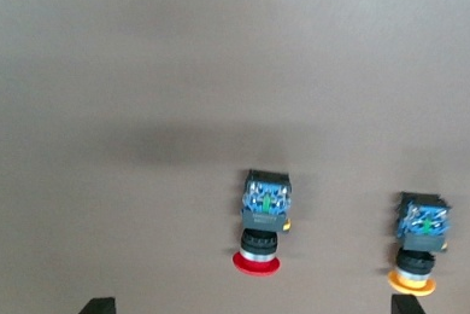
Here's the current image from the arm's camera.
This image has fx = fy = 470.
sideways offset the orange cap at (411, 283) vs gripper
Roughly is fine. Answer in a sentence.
Relative to the jaws, the side-to-side position of the orange cap at (411, 283) is 114 mm right.
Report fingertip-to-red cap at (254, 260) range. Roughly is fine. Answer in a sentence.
The separation between the fingertips and the red cap at (254, 260) measures 201 mm.
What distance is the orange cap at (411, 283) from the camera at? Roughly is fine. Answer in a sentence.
The camera sees the orange cap at (411, 283) at a depth of 373 mm.
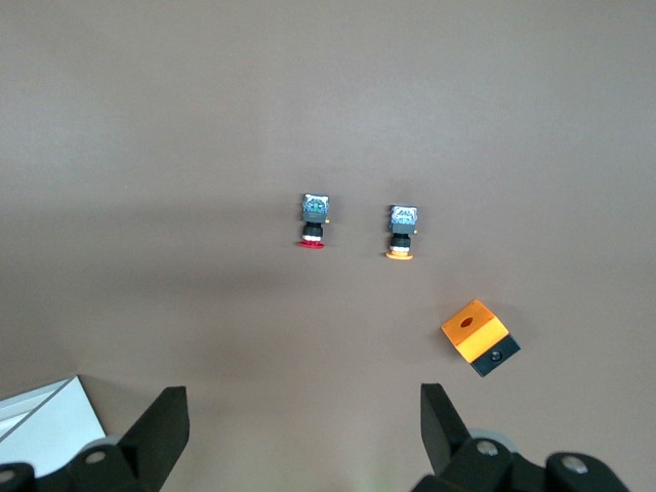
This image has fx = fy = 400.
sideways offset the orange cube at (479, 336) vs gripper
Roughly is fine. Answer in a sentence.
Relative to the jaws, the side-to-side position of the orange cube at (479, 336) is 222 mm right.
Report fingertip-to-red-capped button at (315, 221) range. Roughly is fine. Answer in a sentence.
The separation between the fingertips and the red-capped button at (315, 221) measures 409 mm.
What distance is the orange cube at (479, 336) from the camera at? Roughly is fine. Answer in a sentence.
The camera sees the orange cube at (479, 336) at a depth of 552 mm.
